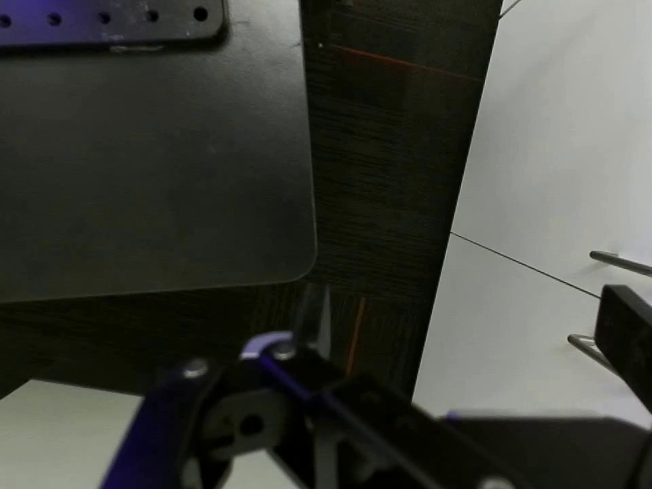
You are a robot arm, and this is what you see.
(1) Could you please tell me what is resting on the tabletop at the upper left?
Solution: A dark plate with a row of holes
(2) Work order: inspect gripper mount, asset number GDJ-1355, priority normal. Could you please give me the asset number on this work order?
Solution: GDJ-1355
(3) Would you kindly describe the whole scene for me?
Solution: The view looks down past a robot's gripper, which is blurry at the bottom of the picture. A dark tabletop with a rounded corner is on the left, and pale panels with metal handles are on the right. Between them is a dark floor with a few thin reddish lines.
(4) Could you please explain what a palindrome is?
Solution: A palindrome is a word or phrase that reads the same forwards and backwards, such as "level".
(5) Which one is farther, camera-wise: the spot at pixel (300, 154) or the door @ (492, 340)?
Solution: The door @ (492, 340)
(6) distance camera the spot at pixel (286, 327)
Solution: Approximately 1235 millimeters
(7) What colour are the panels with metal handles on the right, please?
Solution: The panels with metal handles are white or pale grey.
